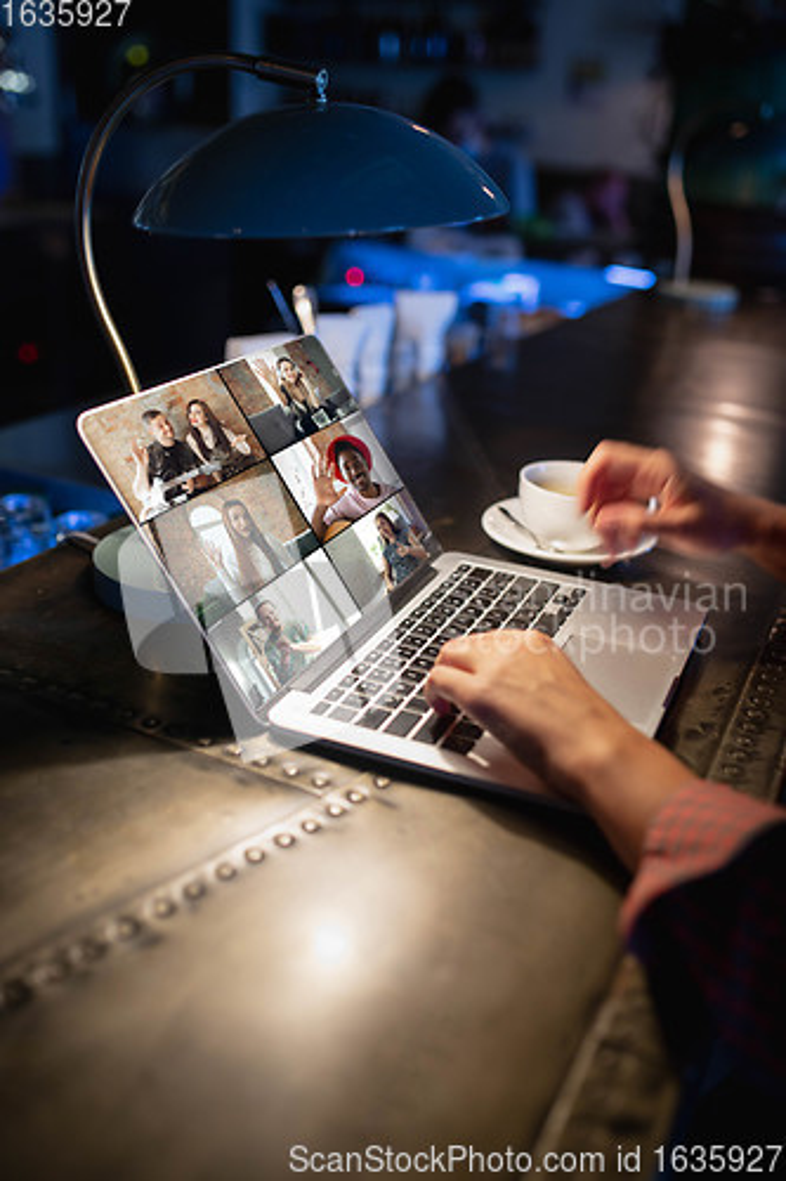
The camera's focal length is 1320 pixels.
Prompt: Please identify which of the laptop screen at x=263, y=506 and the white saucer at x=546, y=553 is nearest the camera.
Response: laptop screen

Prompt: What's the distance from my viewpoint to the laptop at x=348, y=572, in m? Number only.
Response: 0.905

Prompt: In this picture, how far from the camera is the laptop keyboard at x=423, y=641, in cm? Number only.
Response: 87.4

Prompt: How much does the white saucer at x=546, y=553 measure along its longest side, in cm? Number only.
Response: 13.4

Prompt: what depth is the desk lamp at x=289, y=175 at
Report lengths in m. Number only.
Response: 0.881

